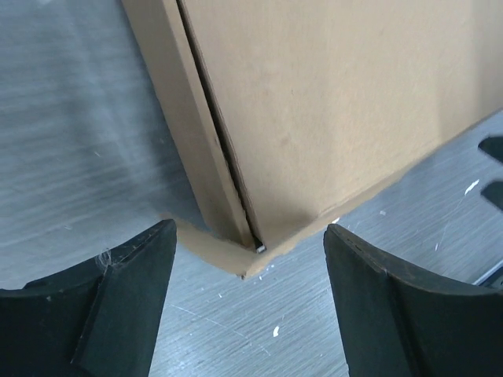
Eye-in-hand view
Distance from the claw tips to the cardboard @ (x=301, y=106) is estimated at 0.06 metres.
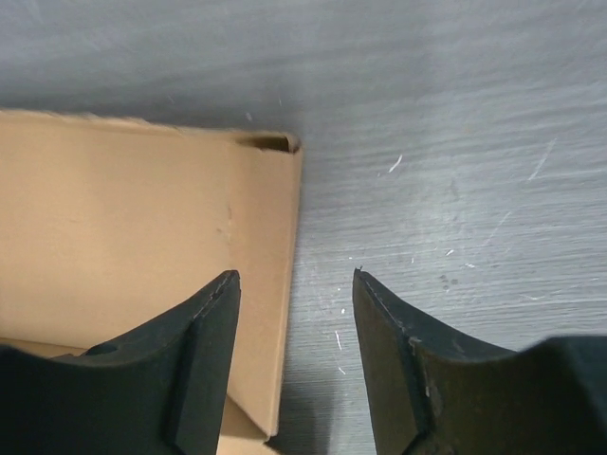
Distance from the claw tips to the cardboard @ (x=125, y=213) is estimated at 0.17 metres.
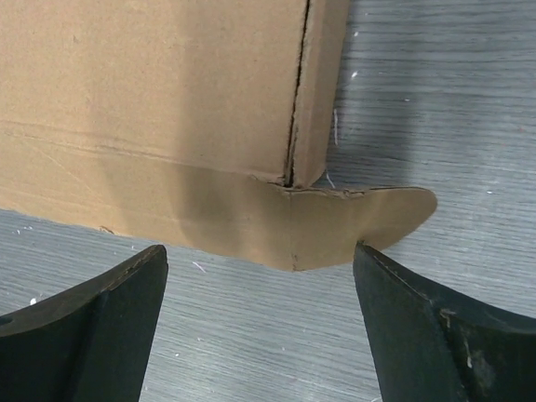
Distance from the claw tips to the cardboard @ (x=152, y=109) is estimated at 0.07 metres.
